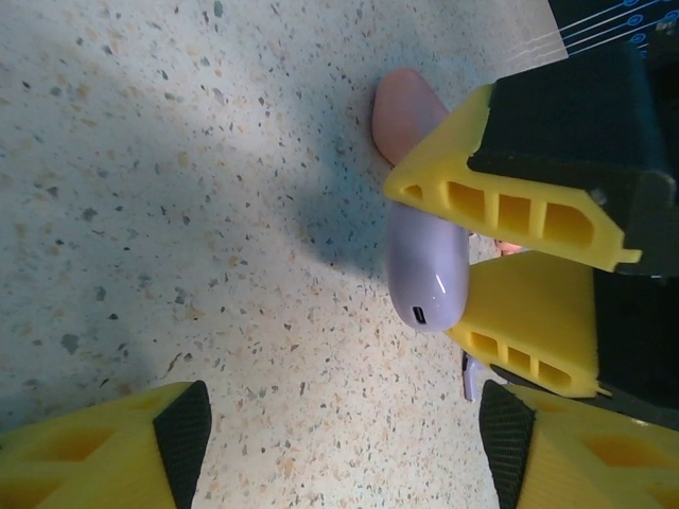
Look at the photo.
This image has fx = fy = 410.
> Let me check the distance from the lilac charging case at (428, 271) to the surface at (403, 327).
~8.2cm
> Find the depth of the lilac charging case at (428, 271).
~11.4cm
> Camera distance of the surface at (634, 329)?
~12.2cm
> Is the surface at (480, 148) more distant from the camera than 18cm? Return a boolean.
false
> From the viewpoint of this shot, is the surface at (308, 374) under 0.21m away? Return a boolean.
true
